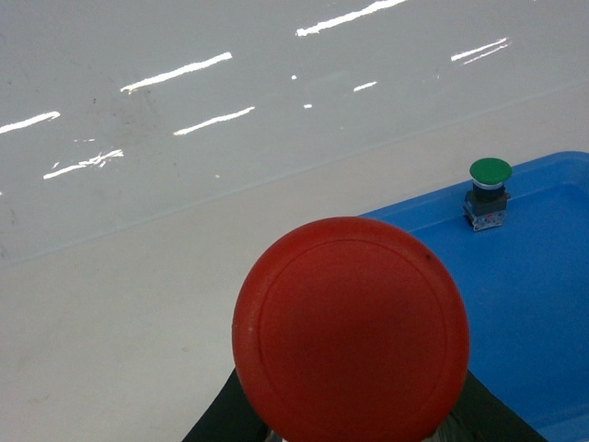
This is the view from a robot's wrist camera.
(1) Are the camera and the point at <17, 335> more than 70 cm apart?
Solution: no
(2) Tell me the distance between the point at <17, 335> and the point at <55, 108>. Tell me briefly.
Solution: About 31.0 cm apart.
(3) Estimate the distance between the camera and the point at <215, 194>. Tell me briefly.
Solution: About 58.1 cm from the camera.
